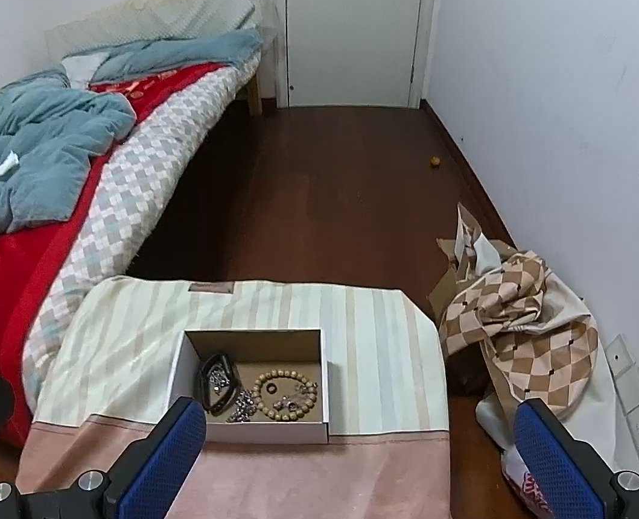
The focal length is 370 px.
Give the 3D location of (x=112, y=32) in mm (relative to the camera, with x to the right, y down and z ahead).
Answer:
(-1330, -1445, 1750)

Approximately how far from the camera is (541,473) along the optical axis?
7.6 centimetres

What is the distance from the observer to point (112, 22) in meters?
1.71

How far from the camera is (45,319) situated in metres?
0.50

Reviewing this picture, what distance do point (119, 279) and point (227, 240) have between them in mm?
781

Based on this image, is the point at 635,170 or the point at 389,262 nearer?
the point at 635,170

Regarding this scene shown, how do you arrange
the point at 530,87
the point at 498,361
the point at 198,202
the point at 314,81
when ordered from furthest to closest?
1. the point at 314,81
2. the point at 198,202
3. the point at 530,87
4. the point at 498,361

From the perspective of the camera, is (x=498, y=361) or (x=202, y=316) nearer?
(x=202, y=316)

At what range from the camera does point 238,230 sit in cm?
140.5

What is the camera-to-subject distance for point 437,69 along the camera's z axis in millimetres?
1931

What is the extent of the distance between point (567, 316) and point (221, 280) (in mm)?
1028

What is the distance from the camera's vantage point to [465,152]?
1.64 m

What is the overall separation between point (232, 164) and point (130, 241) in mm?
1148

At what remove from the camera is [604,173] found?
68.5 cm

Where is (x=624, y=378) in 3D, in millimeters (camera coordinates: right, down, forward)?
(677, 254, 592)

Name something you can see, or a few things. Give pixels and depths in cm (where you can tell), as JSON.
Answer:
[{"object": "silvery chain", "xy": [241, 413]}, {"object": "bed", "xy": [0, 223]}, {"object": "wooden bead bracelet", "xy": [286, 398]}, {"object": "dark band", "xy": [212, 386]}, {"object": "open cardboard box", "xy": [181, 368], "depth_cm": 41.3}]

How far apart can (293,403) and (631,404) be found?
2.399 ft

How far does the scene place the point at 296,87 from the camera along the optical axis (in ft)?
7.36
